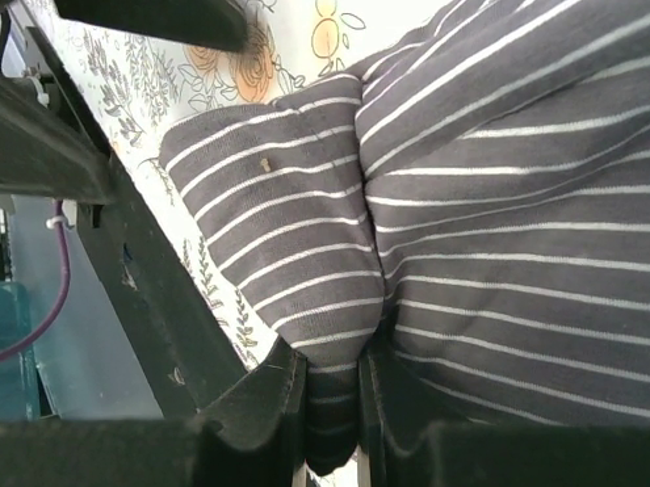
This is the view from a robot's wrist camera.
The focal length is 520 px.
Q1. Estimate the camera's range to the underwear at (552, 179). [millimetres]
A1. 90 mm

Q2. Estimate the camera's range to pixel (356, 71). [millimetres]
A2. 132 mm

Q3. Estimate the camera's range to pixel (482, 232). [millimetres]
A3. 109 mm

